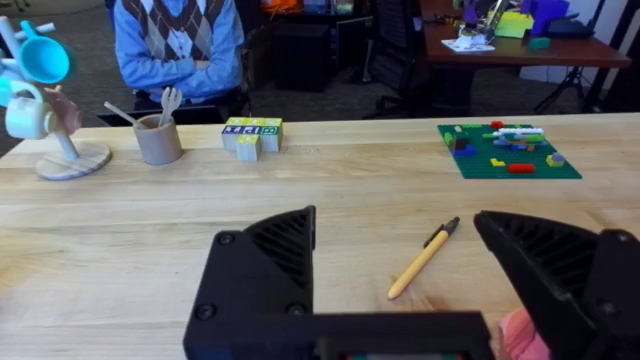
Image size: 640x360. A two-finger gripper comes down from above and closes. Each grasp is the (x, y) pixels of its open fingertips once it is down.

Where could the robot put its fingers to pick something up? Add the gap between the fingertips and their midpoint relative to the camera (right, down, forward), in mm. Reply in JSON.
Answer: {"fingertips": [[439, 147], [480, 146]], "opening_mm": 63, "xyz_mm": [221, -57, 563]}

